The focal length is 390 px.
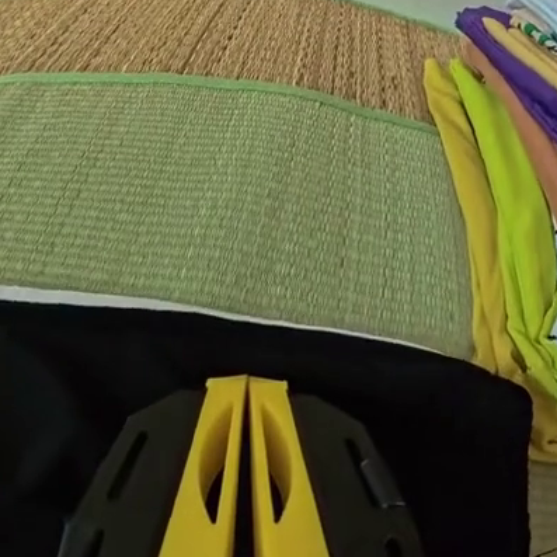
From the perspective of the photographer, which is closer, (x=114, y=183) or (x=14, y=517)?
(x=14, y=517)

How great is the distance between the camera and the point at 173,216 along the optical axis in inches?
8.76

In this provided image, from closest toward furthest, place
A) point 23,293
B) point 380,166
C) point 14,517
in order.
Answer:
point 14,517 < point 23,293 < point 380,166

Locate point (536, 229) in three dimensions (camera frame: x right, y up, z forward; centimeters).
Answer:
(15.0, 3.7, 21.1)

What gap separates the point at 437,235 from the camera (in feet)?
0.80

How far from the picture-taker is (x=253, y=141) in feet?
0.86

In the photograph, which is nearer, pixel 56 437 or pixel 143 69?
pixel 56 437

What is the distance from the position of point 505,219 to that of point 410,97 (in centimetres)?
15.6

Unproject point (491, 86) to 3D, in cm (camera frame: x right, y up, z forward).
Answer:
(15.7, 15.3, 26.7)

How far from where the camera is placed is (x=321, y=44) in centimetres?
34.8

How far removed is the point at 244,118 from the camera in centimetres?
27.3

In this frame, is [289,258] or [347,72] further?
[347,72]

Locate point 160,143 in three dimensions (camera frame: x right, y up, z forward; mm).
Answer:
(-74, 91, 253)

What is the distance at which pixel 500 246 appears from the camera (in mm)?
221

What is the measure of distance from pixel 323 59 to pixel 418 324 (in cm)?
25.3

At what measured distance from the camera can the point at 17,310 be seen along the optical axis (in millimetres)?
168

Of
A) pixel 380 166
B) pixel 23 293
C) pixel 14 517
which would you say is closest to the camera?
pixel 14 517

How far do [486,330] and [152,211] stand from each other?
0.20 m

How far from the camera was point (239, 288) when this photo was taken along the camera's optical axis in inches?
7.99

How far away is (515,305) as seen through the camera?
193 millimetres

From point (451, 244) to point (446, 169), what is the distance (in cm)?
7.2

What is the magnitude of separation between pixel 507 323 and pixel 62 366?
219 millimetres
